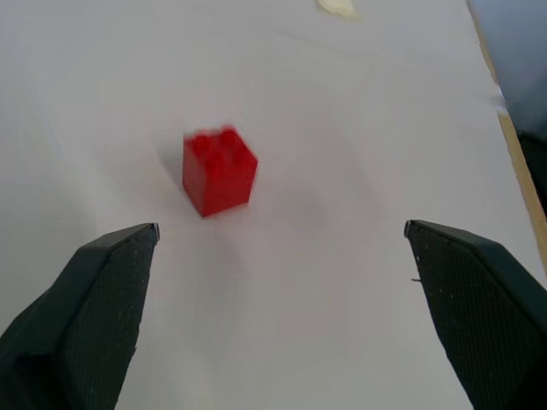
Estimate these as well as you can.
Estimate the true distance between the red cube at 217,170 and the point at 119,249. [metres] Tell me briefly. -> The distance is about 0.100 metres.
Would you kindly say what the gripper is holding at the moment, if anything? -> Nothing; the gripper is open and empty.
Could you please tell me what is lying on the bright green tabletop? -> The tabletop is actually white or pale grey, with a small red block on it.
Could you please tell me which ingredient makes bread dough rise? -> Yeast.
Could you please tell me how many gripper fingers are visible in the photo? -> There are two gripper fingers visible.
